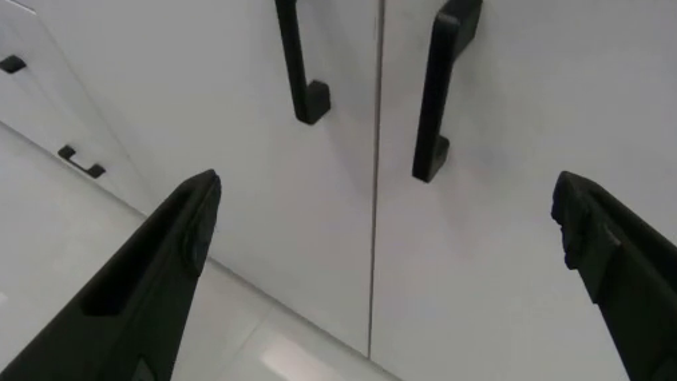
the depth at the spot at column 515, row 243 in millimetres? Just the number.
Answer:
259
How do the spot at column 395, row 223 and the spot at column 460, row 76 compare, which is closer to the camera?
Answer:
spot at column 460, row 76
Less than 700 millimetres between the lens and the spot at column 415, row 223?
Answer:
Yes
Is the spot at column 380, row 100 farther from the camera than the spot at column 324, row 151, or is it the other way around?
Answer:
spot at column 324, row 151
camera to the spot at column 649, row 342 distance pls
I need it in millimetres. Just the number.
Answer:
78
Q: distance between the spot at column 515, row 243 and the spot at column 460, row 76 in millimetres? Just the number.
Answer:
115
